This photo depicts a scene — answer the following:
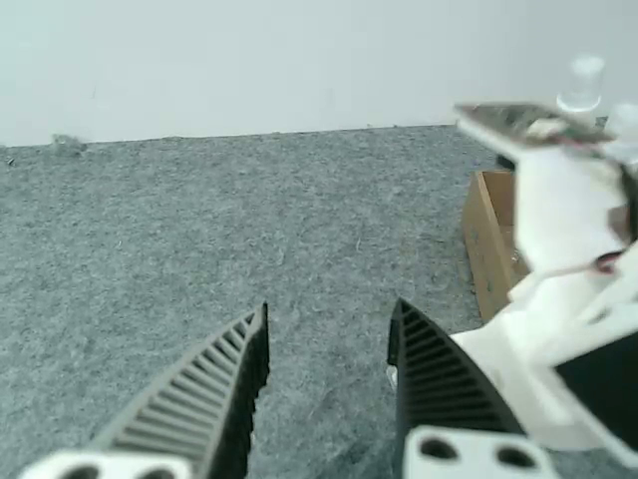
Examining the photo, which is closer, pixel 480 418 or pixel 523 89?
pixel 480 418

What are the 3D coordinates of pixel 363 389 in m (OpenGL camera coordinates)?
(0.028, -0.091, -0.279)

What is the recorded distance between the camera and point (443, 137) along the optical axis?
1.694ft

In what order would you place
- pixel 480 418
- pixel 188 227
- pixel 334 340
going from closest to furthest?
pixel 480 418, pixel 334 340, pixel 188 227

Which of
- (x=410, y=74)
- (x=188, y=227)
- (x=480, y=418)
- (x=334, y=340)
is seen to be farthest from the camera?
(x=410, y=74)

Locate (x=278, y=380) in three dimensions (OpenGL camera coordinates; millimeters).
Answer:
(-25, -87, -285)

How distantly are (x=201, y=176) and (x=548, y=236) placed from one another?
14.89 inches

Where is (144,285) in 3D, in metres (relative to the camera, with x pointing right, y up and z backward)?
(-0.134, -0.033, -0.347)

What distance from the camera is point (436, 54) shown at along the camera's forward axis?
0.495 metres

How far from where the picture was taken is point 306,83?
511mm

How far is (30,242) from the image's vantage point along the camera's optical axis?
388 mm

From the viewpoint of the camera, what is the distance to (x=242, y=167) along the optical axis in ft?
1.563

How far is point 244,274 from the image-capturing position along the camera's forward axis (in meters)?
0.355

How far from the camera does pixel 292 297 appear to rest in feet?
1.100

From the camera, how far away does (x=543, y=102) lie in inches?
21.05

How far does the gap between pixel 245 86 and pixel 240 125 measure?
0.049m

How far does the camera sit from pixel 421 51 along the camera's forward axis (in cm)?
49.2

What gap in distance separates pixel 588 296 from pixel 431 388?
0.228 feet

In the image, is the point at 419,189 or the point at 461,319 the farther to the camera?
the point at 419,189

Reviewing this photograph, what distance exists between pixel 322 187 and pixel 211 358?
356 millimetres

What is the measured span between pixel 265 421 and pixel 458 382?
198mm

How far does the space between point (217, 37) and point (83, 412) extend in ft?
1.229
